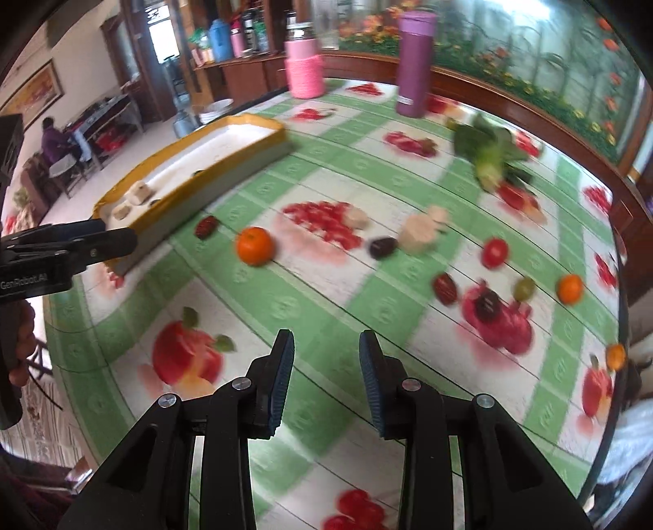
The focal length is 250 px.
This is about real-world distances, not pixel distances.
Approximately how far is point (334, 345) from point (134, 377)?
19.2 cm

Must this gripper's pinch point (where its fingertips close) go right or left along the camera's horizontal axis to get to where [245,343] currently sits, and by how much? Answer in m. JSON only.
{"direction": "left", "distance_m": 0.065}

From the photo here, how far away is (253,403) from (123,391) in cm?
20.3

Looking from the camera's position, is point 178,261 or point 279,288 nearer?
point 279,288

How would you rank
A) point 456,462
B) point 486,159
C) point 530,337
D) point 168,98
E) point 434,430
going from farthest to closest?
1. point 168,98
2. point 486,159
3. point 530,337
4. point 456,462
5. point 434,430

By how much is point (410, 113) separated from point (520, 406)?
474mm

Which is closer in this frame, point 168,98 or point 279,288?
point 279,288

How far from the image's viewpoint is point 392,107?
1.365 ft

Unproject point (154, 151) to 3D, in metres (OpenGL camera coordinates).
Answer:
(-1.851, 1.321, -2.046)

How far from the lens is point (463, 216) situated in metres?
0.248

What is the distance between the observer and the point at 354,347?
18.4cm

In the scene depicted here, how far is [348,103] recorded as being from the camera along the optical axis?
1.410 ft

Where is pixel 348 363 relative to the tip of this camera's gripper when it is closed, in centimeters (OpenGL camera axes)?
(1.7, -3.1, -4.9)

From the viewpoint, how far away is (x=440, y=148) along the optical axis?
1.072 feet

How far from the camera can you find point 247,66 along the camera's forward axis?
1.090m

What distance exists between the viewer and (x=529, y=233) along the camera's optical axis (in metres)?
0.233

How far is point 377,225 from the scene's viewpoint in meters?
0.245

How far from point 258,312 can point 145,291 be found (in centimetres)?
13.9

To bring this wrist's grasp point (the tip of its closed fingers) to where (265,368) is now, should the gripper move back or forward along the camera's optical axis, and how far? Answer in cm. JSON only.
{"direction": "back", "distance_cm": 4.1}

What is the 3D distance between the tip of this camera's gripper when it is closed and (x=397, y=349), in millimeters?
79

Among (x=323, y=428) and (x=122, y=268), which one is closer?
(x=323, y=428)

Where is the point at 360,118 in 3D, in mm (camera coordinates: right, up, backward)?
(64, 276, -385)

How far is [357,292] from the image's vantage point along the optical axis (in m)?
0.209

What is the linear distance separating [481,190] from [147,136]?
380.7 centimetres

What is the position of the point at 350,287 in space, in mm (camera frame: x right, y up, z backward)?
(22, -13, -211)

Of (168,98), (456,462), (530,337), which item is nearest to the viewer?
(456,462)

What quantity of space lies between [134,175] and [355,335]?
0.419 m
